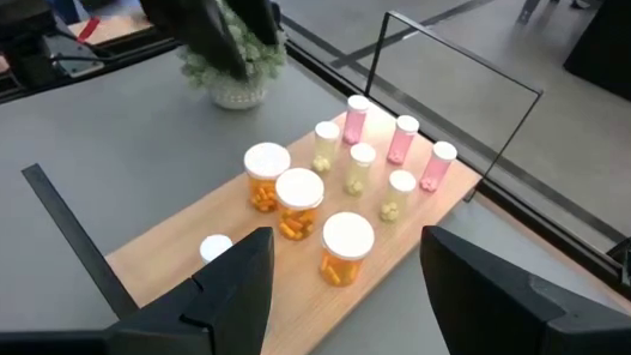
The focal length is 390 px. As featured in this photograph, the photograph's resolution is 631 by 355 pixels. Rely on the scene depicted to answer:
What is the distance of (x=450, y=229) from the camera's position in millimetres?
482

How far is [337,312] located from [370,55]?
2.113 meters

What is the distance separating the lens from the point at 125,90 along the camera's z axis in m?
0.600

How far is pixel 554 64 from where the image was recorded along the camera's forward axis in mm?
2379

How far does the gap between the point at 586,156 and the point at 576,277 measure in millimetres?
1733

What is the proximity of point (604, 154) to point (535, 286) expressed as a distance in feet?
7.416

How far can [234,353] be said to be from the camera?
7.1cm

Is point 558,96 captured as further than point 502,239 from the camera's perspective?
Yes

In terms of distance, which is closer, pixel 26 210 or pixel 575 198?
pixel 26 210

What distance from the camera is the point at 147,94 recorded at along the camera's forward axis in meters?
0.600

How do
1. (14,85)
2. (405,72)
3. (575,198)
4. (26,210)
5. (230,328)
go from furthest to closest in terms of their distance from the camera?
1. (405,72)
2. (575,198)
3. (14,85)
4. (26,210)
5. (230,328)

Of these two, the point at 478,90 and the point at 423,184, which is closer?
the point at 423,184

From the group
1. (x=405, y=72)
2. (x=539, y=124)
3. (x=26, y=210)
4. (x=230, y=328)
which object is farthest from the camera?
(x=405, y=72)

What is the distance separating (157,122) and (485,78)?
6.945 feet

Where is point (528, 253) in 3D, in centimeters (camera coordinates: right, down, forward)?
(26.0, 9.3, 46.8)

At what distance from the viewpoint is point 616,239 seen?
1535 mm

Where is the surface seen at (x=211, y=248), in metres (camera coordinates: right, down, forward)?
(-0.086, 0.059, 0.323)

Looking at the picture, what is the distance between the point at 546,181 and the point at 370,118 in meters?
1.537

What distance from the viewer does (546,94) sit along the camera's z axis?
7.122ft

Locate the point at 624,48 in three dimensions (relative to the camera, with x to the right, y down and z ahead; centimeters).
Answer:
(163.3, -68.0, 202.8)

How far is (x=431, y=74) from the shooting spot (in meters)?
2.224

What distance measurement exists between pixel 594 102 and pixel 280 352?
97.49 inches

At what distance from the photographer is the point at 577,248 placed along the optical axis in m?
0.465
